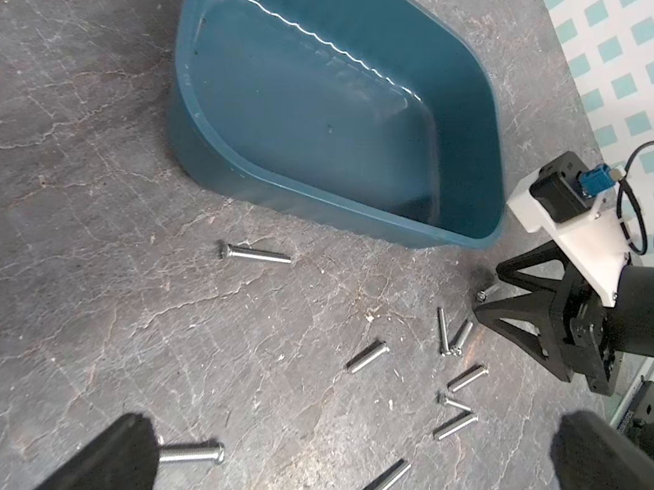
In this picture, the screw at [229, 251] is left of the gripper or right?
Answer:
left
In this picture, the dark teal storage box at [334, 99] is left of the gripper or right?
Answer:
left
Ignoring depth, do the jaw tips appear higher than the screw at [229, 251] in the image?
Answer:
no
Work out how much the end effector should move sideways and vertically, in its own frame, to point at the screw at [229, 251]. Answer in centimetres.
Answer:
left: 6.6 centimetres; down: 4.0 centimetres
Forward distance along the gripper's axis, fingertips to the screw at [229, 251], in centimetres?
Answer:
13.4 centimetres
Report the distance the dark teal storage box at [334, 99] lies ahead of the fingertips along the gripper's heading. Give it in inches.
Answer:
9.9 inches
